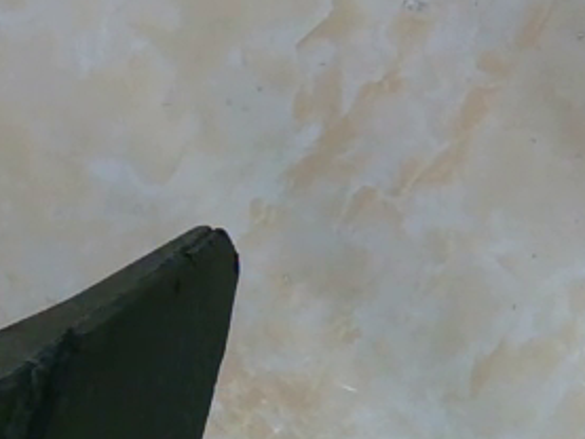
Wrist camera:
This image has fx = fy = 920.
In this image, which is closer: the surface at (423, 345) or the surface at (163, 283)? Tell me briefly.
Closer: the surface at (163, 283)
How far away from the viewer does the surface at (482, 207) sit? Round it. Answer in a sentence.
I'd say 30 centimeters.
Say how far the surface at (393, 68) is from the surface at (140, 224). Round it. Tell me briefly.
Close to 10 centimeters.
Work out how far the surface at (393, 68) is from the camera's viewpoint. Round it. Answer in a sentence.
The surface at (393, 68) sits about 31 centimeters away.
